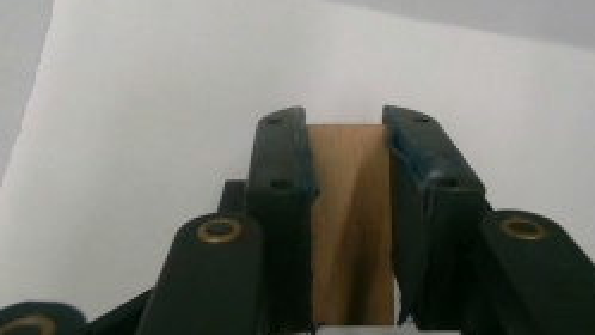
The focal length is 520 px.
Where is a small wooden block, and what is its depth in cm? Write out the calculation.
Location: (352, 223)
Edge pixels: (351, 125), (354, 323)
Apparent span = sqrt((354 - 351)^2 + (323 - 125)^2) = 198 px
Real span ≈ 3.8 cm
Depth = focal length * real span / apparent span = 520 * 3.8 / 198 = 10.0 cm
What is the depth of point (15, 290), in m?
0.122
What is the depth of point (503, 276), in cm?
6.8
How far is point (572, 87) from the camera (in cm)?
13.2
